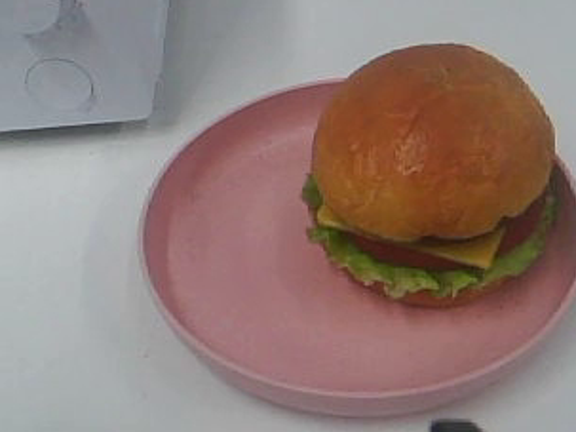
the surface at column 339, row 377 distance to camera: 16 inches
measured distance the round pink plate at column 238, row 273 to the burger at column 432, row 172: 5 inches
range to the round pink plate at column 238, row 273: 18 inches
the surface at column 377, row 347 ↔ the surface at column 154, row 301 distance: 4 inches
the surface at column 350, row 221–the surface at column 339, row 377 distance: 3 inches
true distance the surface at column 362, row 172 to the surface at column 533, row 292: 4 inches
the surface at column 154, row 301 observed depth: 17 inches
